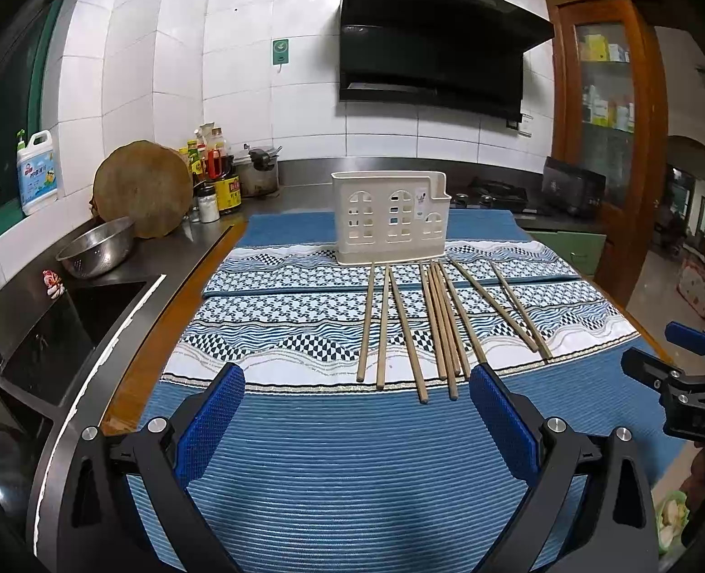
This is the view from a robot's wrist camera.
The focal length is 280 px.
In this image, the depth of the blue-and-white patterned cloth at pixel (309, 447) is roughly 198 mm.
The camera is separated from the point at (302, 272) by 433 mm.
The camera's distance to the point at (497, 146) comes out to 1167 mm.
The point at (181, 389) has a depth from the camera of 238 mm.
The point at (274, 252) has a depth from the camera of 511 mm.
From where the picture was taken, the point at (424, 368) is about 270 mm away.
